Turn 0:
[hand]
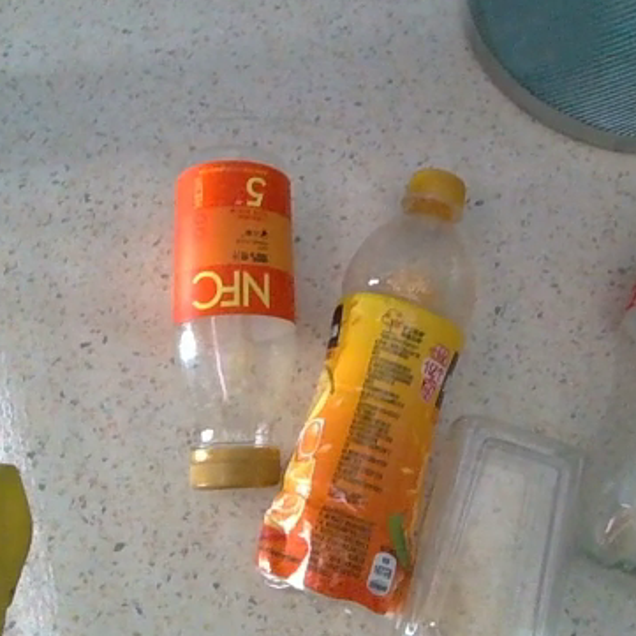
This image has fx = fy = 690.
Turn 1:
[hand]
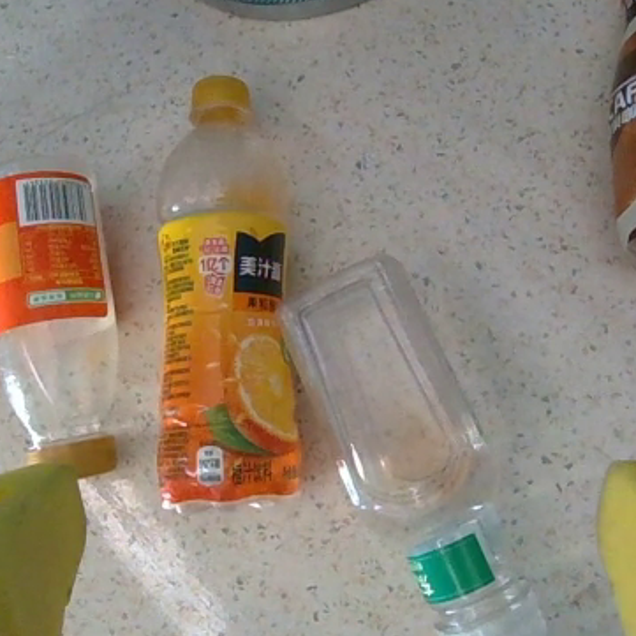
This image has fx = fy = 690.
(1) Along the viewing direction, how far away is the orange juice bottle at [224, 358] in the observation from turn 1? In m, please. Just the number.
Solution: 0.288
